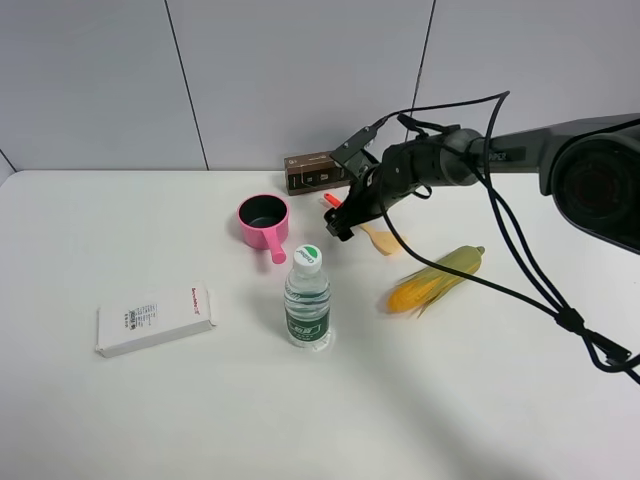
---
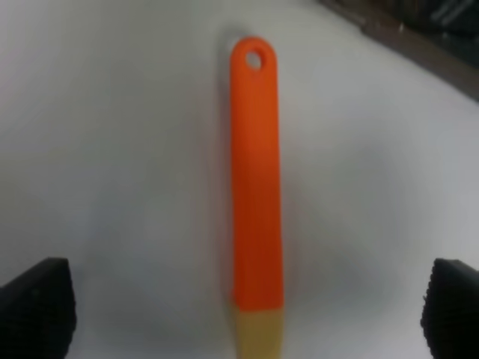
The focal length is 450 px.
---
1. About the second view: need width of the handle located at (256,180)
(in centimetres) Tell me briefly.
Just about 1.4 cm.
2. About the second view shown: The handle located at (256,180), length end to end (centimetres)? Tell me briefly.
I'd say 8.1 cm.
